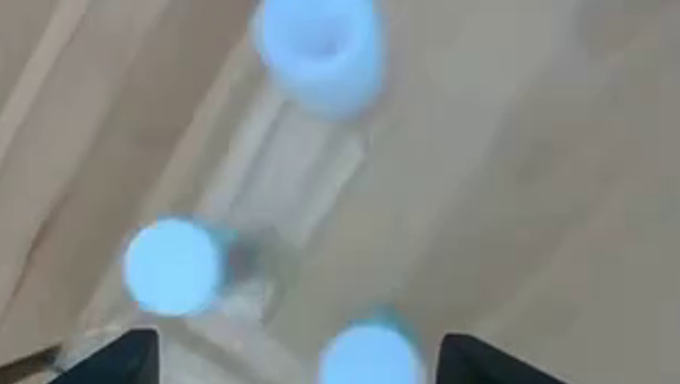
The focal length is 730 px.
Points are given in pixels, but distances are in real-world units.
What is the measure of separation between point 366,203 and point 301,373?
64mm

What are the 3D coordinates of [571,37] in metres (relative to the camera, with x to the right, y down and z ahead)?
(0.072, -0.049, 0.248)

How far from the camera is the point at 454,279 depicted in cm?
24.9

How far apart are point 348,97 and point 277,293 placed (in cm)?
7.4

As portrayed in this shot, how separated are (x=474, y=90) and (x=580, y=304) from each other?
0.077 meters

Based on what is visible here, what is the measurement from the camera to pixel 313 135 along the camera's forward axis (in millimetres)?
254

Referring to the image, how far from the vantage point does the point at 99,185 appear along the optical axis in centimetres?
30.6

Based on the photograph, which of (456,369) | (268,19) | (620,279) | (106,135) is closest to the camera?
(456,369)

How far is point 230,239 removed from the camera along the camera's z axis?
0.824ft

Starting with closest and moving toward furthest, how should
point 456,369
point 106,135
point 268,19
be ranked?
1. point 456,369
2. point 268,19
3. point 106,135

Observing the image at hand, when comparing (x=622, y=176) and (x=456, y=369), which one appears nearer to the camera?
(x=456, y=369)

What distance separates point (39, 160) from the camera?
309 mm

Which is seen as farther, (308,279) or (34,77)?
(34,77)

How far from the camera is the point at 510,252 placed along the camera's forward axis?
0.248 meters

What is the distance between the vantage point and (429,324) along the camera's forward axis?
249mm

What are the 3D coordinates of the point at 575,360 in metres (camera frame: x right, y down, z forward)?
(0.075, 0.055, 0.245)

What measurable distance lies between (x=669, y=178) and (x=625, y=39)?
0.046 m

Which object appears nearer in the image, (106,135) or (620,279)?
(620,279)

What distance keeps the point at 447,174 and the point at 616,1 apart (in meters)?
0.074

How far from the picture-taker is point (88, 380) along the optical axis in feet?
0.263

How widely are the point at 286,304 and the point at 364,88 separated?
79mm

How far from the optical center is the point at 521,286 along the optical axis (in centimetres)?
24.7

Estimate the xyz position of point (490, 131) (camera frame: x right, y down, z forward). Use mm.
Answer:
(48, -19, 250)
